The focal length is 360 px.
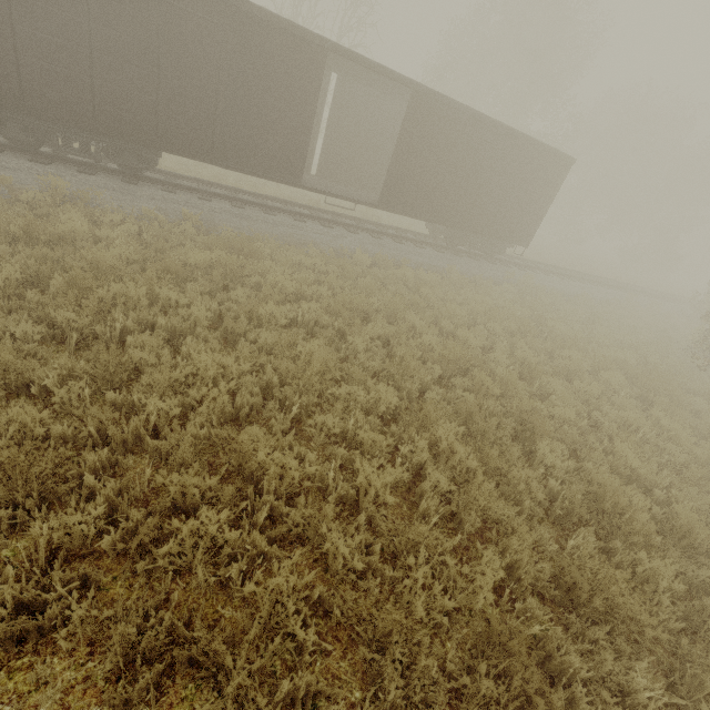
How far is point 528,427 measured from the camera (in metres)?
5.95

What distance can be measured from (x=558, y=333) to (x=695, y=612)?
27.0 feet

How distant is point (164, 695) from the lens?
8.09 ft

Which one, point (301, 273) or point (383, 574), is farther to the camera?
point (301, 273)

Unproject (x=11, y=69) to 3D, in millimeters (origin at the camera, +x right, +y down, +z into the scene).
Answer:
(-7465, -6211, 7719)

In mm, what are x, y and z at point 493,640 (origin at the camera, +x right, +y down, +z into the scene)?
(1160, 2400, 2982)

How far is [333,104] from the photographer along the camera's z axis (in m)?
13.1

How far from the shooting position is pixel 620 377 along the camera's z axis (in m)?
9.14

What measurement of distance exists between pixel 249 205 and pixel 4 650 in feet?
38.7

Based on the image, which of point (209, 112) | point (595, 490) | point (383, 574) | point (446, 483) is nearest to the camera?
point (383, 574)

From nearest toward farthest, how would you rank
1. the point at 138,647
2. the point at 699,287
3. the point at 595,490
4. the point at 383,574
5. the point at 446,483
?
1. the point at 138,647
2. the point at 383,574
3. the point at 446,483
4. the point at 595,490
5. the point at 699,287

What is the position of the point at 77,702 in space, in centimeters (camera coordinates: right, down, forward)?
(-182, 228, 232)

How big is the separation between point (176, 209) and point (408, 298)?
23.0ft

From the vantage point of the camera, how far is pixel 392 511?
14.0 ft

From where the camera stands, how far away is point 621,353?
10.8m

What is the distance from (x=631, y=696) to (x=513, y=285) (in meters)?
13.1

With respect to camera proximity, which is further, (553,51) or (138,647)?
(553,51)

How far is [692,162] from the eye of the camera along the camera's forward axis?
1257 inches

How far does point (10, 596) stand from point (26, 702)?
65 centimetres

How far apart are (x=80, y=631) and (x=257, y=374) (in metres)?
3.64

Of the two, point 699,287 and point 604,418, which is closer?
point 604,418

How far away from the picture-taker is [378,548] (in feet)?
11.6

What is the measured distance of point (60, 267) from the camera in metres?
6.22
